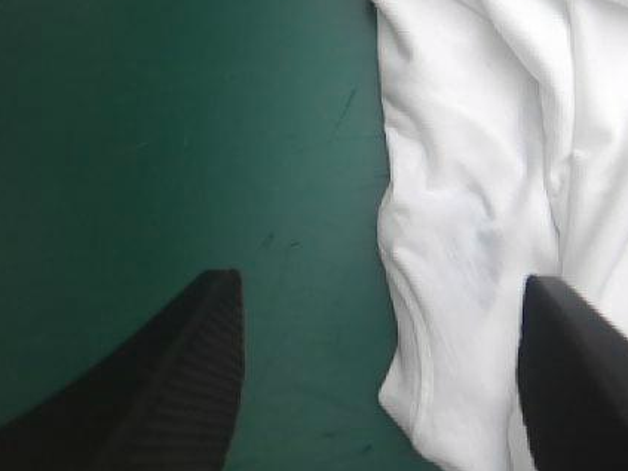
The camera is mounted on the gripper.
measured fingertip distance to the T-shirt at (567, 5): 28.0 cm
